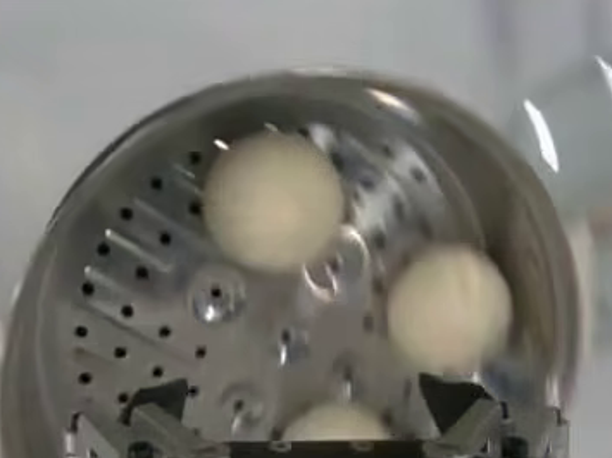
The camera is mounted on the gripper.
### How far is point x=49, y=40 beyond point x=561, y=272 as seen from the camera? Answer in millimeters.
98 millimetres

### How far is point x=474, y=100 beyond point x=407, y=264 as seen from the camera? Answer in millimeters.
159 millimetres

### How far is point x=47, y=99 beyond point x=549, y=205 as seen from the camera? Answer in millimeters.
118 millimetres

